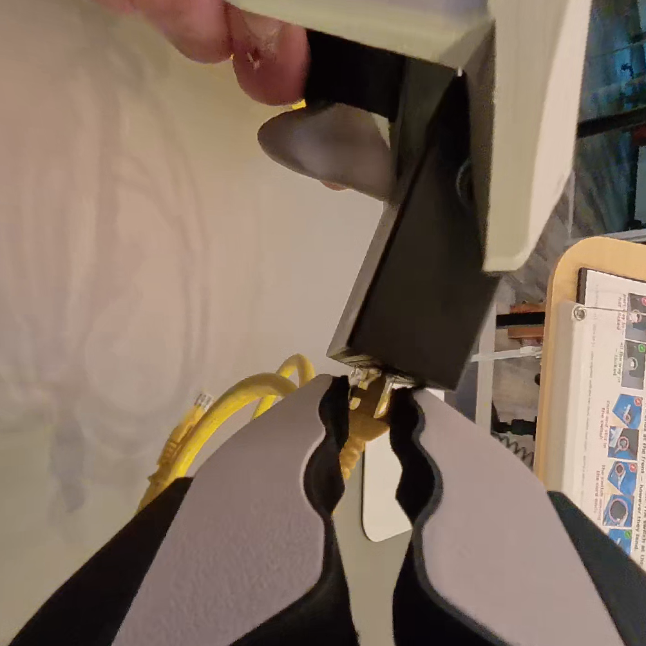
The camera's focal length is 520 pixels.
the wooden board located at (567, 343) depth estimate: 41 centimetres
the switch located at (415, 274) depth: 10 centimetres
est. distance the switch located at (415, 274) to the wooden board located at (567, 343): 36 centimetres
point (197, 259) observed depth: 34 centimetres
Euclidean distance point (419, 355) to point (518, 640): 6 centimetres
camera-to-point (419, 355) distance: 10 centimetres
